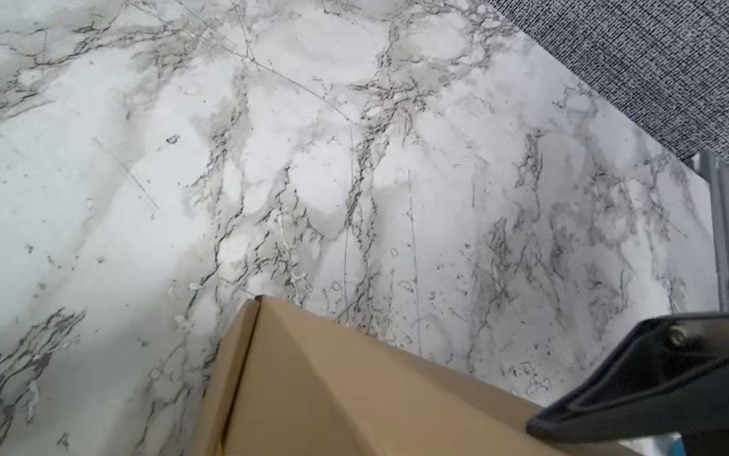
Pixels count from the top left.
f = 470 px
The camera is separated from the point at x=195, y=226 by 244mm.
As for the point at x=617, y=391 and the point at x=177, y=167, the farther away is the point at x=177, y=167.
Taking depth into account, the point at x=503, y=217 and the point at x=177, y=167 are 251mm apart.
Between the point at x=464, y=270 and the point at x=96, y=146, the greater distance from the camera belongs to the point at x=464, y=270.
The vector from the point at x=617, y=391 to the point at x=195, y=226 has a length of 195mm.
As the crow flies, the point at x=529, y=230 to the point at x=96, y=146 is 319mm.
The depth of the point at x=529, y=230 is 396mm.
